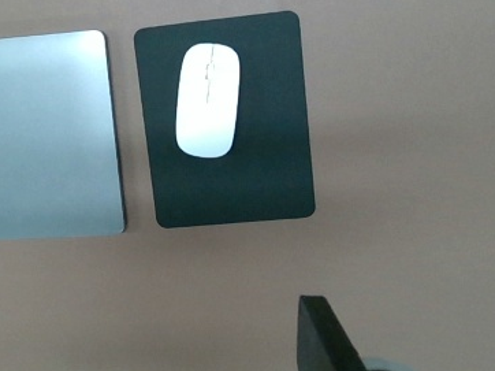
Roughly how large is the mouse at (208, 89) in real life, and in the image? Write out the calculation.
Actual size ~ 10.9 cm
Opposite edges: (202, 156), (213, 44)
Size in the image = sqrt((213 - 202)**2 + (156 - 44)**2) = 113 px
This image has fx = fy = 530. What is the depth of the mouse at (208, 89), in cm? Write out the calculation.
Distance = focal length * actual size / size in the image = 530 * 10.9 / 113 = 51.1 cm
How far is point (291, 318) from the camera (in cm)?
55.3
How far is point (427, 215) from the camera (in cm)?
52.4
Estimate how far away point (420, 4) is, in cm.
49.7
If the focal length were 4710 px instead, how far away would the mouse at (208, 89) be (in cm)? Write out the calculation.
Distance = focal length * actual size / size in the image = 4710 * 10.9 / 113 = 454.3 cm
